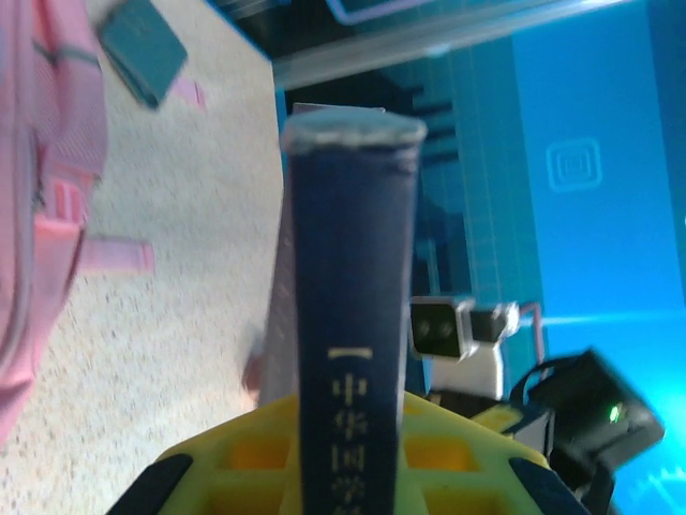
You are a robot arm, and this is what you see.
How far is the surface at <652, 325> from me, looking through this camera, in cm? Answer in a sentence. The surface at <652, 325> sits 62 cm from the camera.
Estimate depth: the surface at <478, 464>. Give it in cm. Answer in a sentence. Seen from the camera, the surface at <478, 464> lies at a depth of 6 cm.
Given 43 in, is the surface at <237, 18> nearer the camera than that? yes
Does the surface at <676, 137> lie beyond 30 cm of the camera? yes
